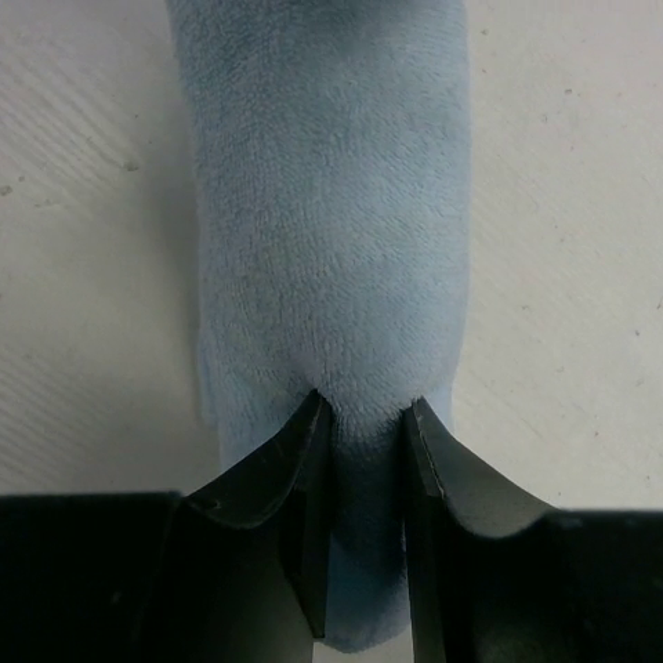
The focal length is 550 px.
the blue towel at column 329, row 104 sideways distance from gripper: 0.4in left
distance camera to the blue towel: 5.3in
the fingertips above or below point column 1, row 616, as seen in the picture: above
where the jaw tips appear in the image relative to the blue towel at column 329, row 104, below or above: below
